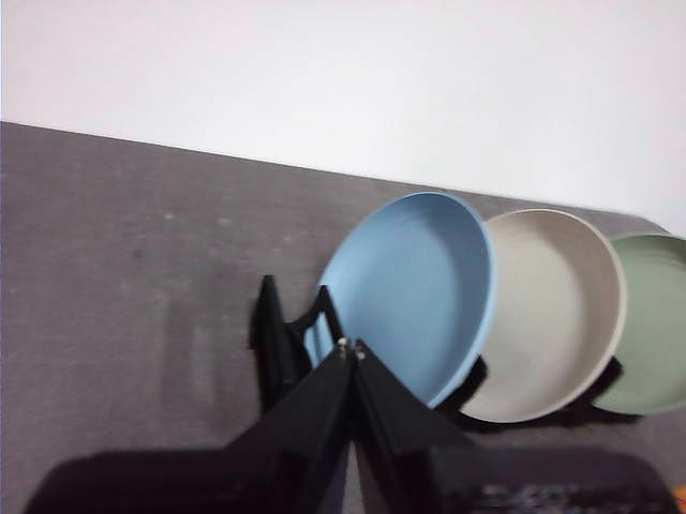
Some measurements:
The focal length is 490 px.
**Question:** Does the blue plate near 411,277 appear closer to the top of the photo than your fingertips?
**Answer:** yes

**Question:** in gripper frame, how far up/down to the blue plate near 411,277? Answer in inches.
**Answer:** down 3.6 in

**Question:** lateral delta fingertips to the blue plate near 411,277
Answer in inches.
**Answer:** right 2.0 in

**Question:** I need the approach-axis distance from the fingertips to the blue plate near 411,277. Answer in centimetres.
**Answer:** 27.1 cm

